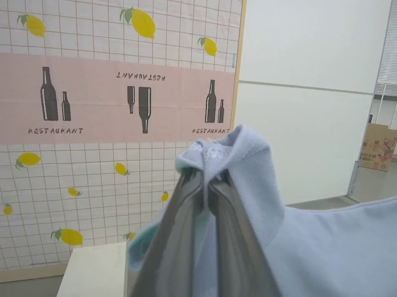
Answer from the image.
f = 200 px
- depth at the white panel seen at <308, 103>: 120.8 cm
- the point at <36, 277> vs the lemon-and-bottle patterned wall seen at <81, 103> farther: The point at <36, 277>
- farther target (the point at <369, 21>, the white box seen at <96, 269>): The point at <369, 21>
